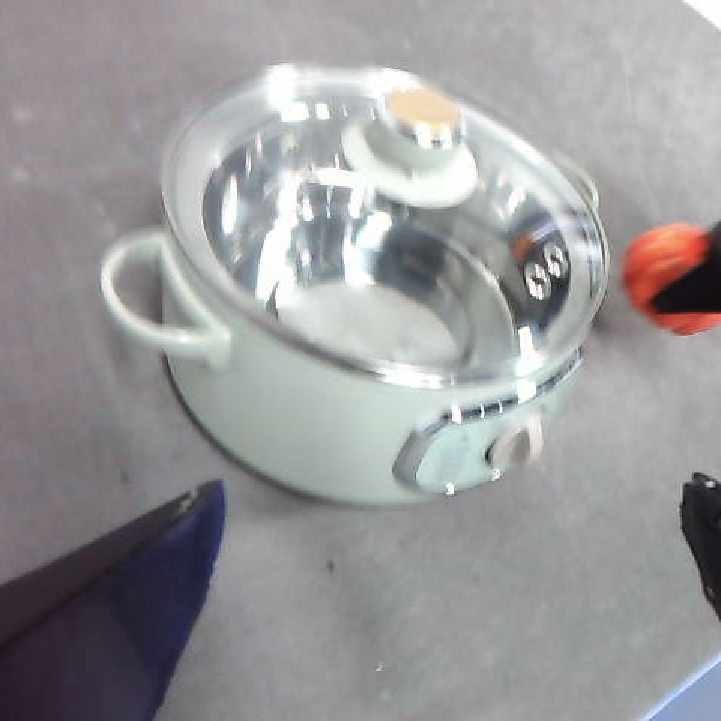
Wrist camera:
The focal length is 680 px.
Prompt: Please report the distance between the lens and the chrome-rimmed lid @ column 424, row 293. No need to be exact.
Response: 50 centimeters

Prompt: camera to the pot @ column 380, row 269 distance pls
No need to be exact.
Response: 50 centimeters

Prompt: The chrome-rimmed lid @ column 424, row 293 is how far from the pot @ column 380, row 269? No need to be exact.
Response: 4 centimeters

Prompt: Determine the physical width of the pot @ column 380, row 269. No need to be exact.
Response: 23 centimeters

